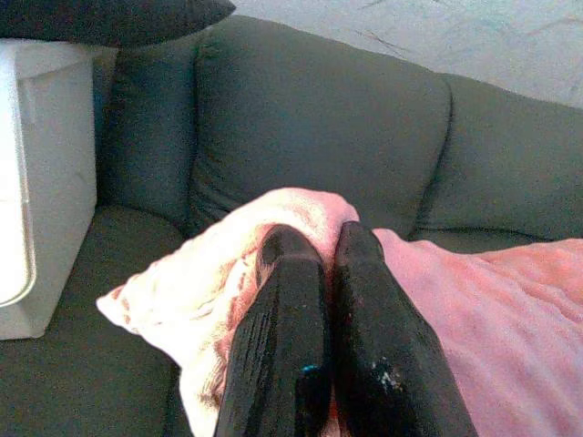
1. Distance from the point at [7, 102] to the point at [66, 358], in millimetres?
I'd say 258 mm.
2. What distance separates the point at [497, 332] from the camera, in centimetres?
11.5 cm.
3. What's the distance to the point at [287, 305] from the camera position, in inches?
About 2.5 in from the camera.
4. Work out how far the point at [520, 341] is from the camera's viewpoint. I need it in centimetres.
That's 11.5 cm.
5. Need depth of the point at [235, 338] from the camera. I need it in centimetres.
That's 6.6 cm.
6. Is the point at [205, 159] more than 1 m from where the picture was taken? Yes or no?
no
